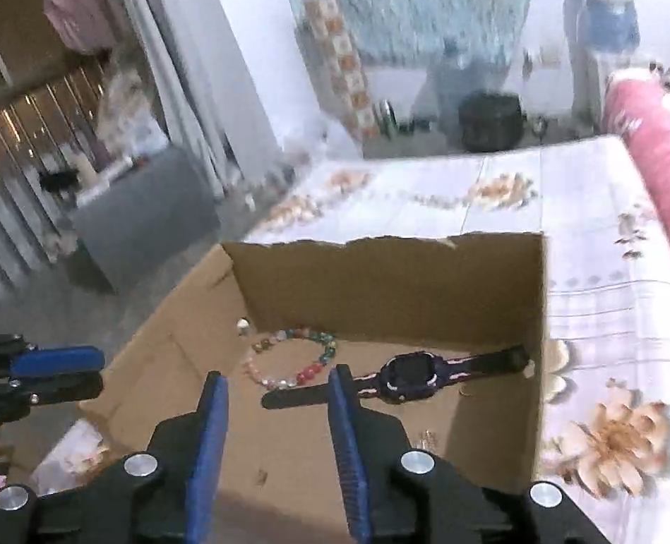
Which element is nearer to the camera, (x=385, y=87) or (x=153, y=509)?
(x=153, y=509)

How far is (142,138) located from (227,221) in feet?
1.75

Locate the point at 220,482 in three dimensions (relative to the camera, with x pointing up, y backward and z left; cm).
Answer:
(-17.6, -32.1, 9.1)

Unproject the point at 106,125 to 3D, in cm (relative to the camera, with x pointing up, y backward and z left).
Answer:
(74.8, -187.2, 112.3)

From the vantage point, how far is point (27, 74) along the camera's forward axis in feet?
6.74

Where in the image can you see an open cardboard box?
(533,390)

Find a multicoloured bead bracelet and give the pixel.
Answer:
(293, 354)

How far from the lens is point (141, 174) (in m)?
1.56

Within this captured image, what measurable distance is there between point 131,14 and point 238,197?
1.04 meters

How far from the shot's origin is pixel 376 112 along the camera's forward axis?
7.029 feet

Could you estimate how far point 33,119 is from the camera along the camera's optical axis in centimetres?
211.4

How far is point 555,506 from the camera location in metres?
0.07

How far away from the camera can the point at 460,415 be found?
1.042ft

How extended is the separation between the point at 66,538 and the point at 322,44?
7.221 feet

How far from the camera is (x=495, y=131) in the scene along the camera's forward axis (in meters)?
1.66

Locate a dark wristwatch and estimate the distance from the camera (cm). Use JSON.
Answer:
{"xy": [403, 375], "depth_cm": 34.9}

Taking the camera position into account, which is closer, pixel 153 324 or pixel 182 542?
pixel 182 542

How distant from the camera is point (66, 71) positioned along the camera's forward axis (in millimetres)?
2231

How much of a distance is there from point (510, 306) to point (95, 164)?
1.83 m

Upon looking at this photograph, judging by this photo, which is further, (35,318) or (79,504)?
(35,318)
